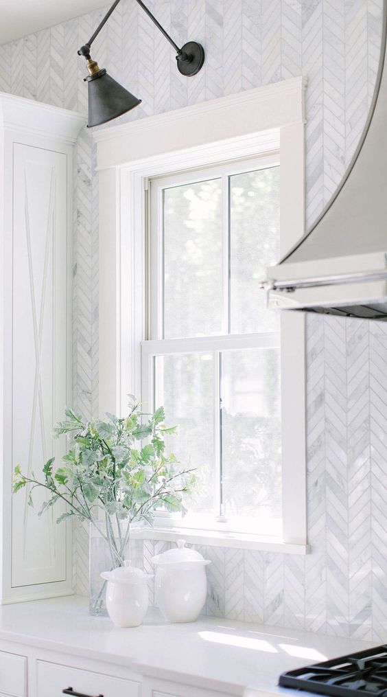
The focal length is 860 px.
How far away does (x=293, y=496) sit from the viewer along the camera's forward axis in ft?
8.46

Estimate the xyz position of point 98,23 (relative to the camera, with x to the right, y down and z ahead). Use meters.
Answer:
(-0.36, -1.23, 3.23)

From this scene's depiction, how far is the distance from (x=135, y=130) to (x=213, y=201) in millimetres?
386

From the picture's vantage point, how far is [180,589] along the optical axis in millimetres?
2615

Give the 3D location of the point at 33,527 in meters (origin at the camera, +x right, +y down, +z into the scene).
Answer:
(-0.58, 0.64, 3.09)

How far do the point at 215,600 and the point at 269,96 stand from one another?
5.30 ft

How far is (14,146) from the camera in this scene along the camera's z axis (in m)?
3.11

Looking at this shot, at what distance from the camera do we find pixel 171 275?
3125 mm

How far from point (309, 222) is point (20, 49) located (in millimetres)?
1619

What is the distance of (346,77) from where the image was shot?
2.54 meters

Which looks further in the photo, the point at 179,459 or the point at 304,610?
the point at 179,459

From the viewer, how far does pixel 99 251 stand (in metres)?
3.18

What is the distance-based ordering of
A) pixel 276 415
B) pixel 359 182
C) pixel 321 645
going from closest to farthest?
pixel 359 182 → pixel 321 645 → pixel 276 415

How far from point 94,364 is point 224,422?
1.94 ft

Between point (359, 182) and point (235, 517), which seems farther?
point (235, 517)

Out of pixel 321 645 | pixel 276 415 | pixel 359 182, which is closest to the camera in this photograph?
pixel 359 182

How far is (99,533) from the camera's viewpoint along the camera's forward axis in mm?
2785

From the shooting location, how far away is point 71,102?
3307mm

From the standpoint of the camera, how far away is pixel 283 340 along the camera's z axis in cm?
264

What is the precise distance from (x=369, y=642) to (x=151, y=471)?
98cm

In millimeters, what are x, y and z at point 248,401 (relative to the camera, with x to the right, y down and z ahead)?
(182, 176, 2848)

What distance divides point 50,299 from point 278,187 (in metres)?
0.97

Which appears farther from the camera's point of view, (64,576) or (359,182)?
(64,576)
